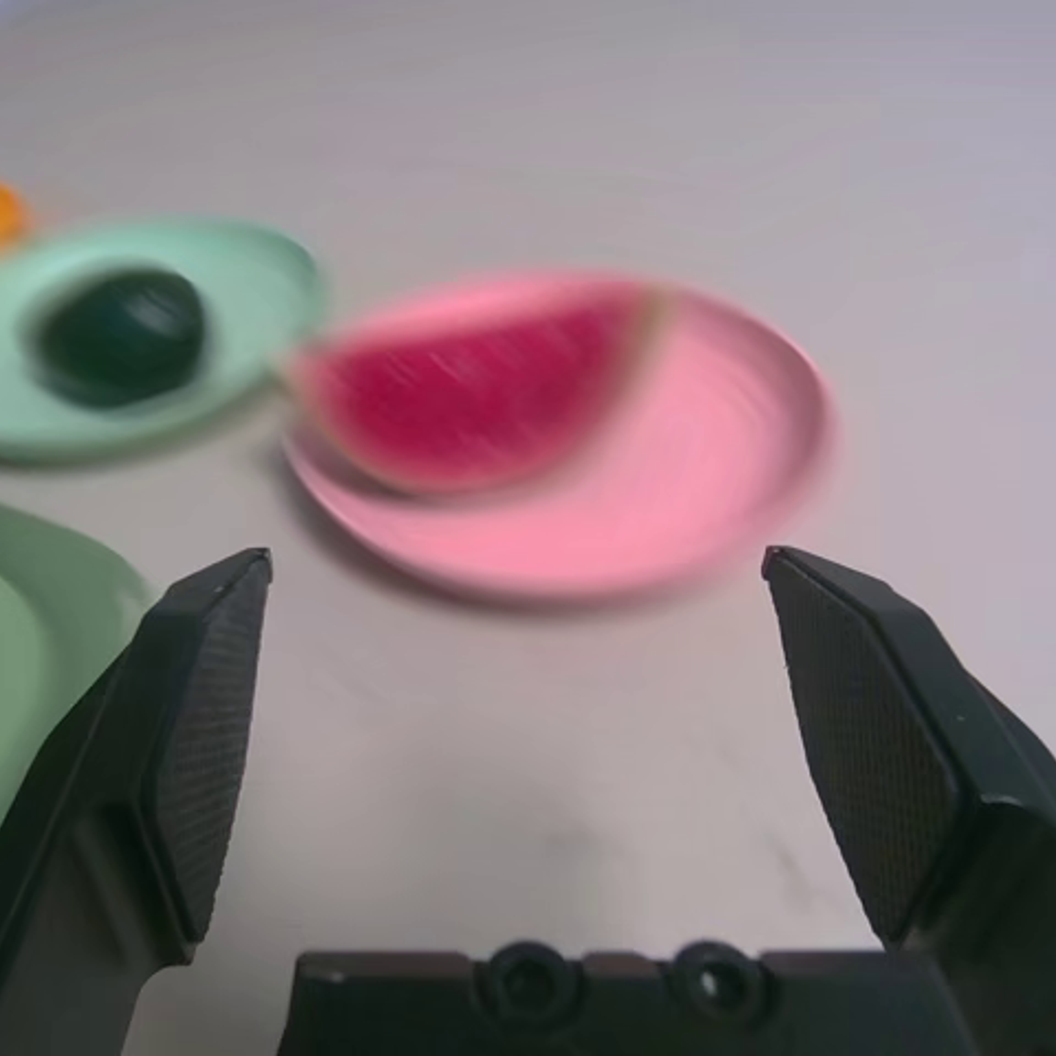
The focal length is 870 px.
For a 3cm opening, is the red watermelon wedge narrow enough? no
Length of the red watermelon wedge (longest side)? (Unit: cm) 10.6cm
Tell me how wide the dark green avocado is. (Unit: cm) 5.1cm
